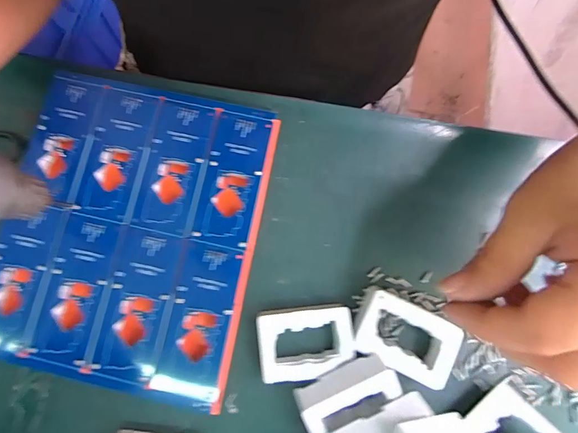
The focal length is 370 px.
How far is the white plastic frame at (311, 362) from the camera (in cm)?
23.2
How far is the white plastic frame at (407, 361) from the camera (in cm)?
22.7
